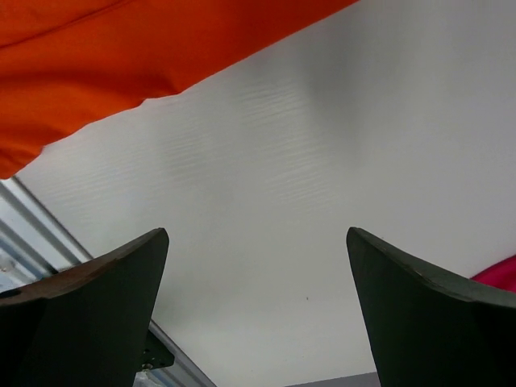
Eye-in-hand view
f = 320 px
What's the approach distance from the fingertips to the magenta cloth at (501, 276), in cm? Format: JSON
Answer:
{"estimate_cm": 6.0}
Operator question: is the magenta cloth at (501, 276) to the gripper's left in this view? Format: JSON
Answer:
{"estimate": false}
